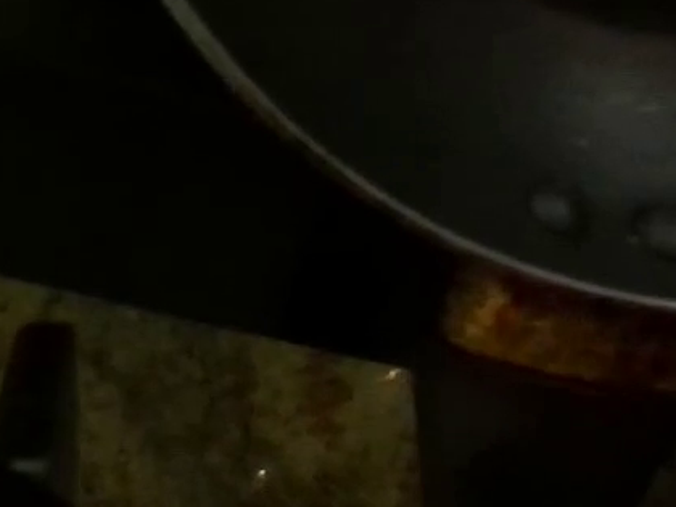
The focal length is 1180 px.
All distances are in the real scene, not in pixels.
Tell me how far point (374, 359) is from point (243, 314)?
0.033 meters

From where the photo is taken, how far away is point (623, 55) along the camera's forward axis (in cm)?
19.7

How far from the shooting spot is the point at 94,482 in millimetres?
298

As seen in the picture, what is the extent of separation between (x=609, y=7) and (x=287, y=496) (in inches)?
6.18

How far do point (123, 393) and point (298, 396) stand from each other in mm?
43

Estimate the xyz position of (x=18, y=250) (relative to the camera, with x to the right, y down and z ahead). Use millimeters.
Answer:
(-74, -1, 265)

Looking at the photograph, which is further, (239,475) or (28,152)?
(239,475)

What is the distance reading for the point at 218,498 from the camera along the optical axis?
0.303 m

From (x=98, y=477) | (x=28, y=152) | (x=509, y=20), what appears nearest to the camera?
(x=509, y=20)

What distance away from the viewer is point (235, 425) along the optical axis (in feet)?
0.967

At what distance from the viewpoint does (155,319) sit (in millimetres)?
280

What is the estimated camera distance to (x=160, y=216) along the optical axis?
0.263 meters

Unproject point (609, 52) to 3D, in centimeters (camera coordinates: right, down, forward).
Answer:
(4.2, -3.2, 19.7)

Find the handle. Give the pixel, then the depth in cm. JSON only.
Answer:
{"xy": [528, 496], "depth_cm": 19.1}

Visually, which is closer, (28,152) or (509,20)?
(509,20)

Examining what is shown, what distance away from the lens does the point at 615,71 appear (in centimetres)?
19.5

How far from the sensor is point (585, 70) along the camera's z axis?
0.193 m
